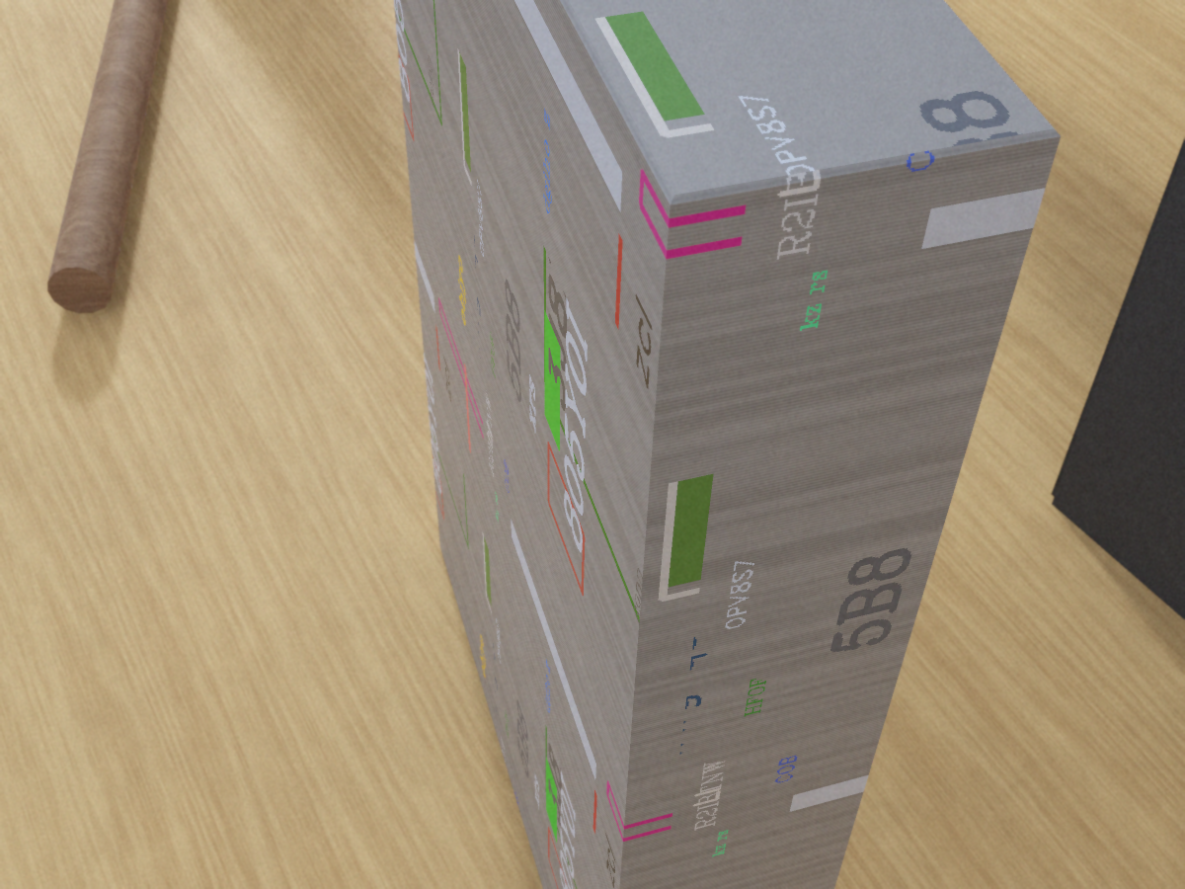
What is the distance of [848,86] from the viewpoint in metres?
0.203

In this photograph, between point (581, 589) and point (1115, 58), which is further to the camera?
point (1115, 58)

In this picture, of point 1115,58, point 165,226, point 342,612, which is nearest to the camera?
point 342,612

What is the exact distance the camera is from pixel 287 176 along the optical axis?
26.77 inches

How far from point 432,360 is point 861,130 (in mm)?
266

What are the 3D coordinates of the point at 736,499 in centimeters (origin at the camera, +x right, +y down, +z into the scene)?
(2.2, 0.9, 23.3)

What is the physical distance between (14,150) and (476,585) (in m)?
0.373

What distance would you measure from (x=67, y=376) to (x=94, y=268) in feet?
0.149

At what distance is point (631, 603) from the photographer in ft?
0.828

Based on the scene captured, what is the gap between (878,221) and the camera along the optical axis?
0.199 metres

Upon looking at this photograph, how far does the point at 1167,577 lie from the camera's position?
1.704 ft

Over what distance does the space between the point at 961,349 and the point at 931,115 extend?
0.130ft

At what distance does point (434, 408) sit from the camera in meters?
0.466

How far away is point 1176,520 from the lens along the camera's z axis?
504mm

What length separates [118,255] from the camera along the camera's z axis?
0.621 metres

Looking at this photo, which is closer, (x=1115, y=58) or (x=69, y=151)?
(x=69, y=151)

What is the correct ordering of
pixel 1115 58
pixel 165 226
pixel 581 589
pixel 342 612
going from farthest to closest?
pixel 1115 58 > pixel 165 226 > pixel 342 612 > pixel 581 589

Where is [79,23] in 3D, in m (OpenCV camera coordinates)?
(-0.260, -0.214, 0.762)

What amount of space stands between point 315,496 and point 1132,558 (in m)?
0.294

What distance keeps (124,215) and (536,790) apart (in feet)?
1.133

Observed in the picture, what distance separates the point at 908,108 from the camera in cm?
20.0

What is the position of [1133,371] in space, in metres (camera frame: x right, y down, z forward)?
(0.177, -0.024, 0.493)

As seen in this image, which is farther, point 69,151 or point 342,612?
point 69,151
